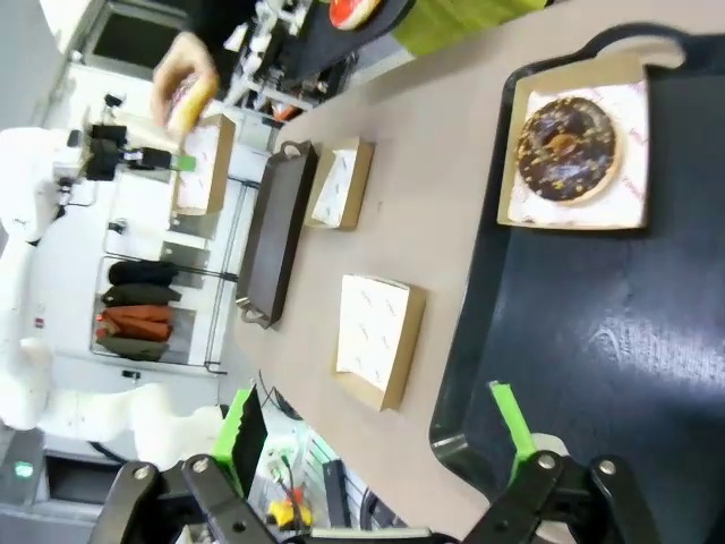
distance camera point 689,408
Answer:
20.3 centimeters
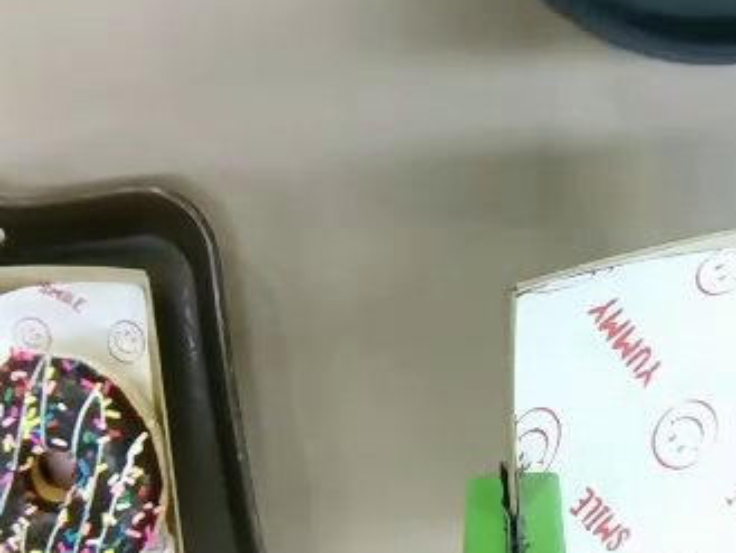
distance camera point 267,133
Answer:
32.7 centimeters
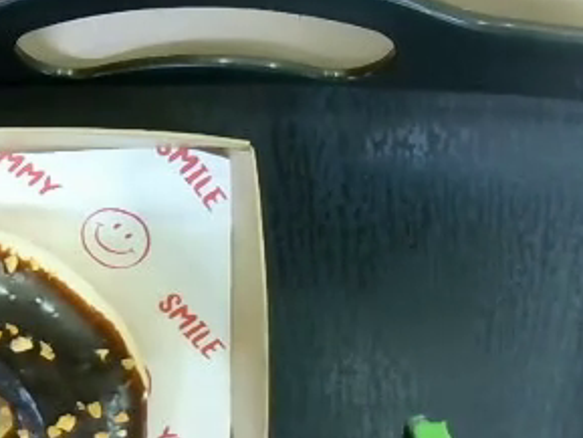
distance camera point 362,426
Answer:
21.2 centimeters
